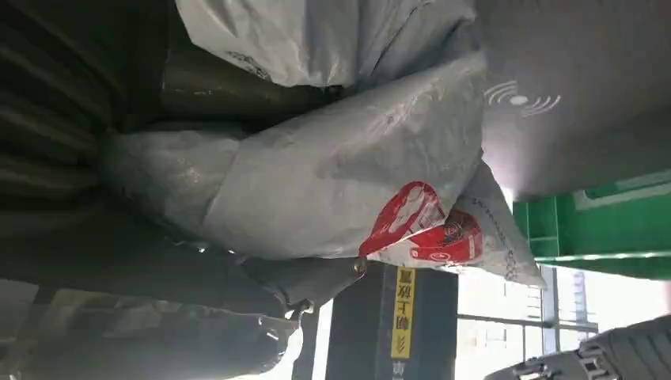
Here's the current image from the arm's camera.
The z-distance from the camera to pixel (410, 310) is 36.4 centimetres.
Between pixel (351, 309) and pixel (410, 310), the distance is 6.4 centimetres.
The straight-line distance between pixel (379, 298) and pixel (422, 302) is 5.4 centimetres.
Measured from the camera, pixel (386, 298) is 35.4 centimetres away.
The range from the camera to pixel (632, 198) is 35.1 centimetres.
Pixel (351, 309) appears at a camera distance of 35.3 centimetres.
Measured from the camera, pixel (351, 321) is 35.1 centimetres away.
